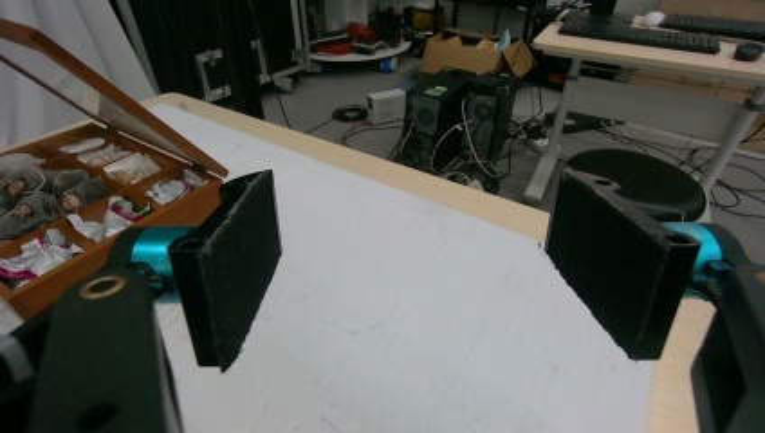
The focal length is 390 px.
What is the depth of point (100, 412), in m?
0.047
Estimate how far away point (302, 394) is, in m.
0.281
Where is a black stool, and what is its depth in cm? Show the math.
Pixel: (659, 188)
Edges: (595, 150), (700, 214)
Apparent span = sqrt((700 - 595)^2 + (214 - 150)^2) = 123 px
Physical span: about 28.0 cm
Distance = focal length * physical span / apparent span = 390 * 28.0 / 123 = 88.8 cm
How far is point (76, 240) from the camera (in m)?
0.335
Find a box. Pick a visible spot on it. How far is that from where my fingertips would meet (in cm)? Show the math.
Where the fingertips would meet: at (413, 238), depth: about 11.2 cm
Box: at (460, 49), depth: about 239.7 cm
Ahead = object depth - fingertip depth = 239.7 - 11.2 = 228.5 cm
Right of the fingertips: about 47.3 cm
Down from the fingertips: about -102.4 cm
Total distance = sqrt(ahead^2 + right^2 + down^2) = sqrt(228.5^2 + 47.3^2 + (-102.4)^2) = 254.8 cm
